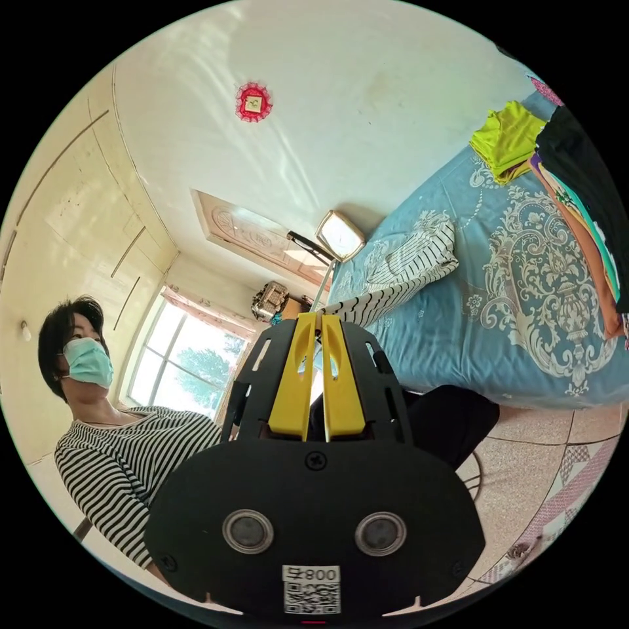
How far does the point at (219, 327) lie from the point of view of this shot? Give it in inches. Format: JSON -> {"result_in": 163.6}
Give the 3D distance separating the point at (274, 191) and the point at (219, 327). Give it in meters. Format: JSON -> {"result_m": 3.550}
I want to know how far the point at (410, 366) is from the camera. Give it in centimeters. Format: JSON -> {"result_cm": 59.0}
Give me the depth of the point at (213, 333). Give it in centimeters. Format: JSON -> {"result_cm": 438.8}
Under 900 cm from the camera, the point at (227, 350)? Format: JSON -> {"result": true}
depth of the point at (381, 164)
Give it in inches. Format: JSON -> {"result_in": 39.9}
